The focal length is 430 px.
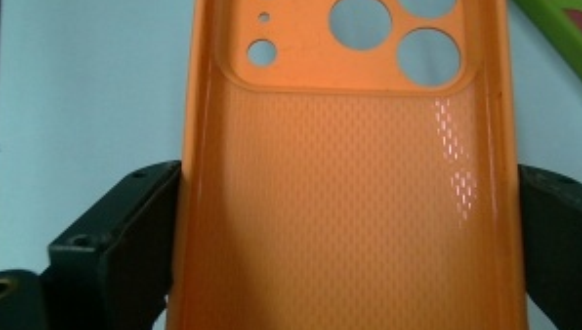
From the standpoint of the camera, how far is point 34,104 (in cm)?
18.9

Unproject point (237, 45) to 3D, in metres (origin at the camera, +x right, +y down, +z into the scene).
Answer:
(-0.012, -0.027, 0.096)

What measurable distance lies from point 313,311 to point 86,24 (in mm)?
181

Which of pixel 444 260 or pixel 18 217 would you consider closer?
pixel 444 260

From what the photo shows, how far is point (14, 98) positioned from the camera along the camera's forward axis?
0.627 feet

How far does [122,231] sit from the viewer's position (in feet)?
0.206

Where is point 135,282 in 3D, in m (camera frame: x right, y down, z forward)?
(-0.024, 0.018, 0.067)

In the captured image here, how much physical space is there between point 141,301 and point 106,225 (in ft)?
0.048

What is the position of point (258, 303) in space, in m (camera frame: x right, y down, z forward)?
(-0.006, 0.027, 0.083)

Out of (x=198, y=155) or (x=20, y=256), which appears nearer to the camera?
(x=198, y=155)

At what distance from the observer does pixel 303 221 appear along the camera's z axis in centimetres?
8.7

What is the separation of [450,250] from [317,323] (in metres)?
0.030

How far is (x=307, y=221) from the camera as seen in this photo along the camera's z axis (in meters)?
0.087

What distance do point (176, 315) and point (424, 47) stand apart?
0.151m

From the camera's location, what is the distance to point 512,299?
78mm

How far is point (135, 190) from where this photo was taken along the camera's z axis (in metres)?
0.075

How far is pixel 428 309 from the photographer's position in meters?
0.082

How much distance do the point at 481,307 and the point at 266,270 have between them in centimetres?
4.2

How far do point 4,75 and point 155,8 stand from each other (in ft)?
0.244

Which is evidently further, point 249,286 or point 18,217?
point 18,217

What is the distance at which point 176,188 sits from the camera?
0.271 ft
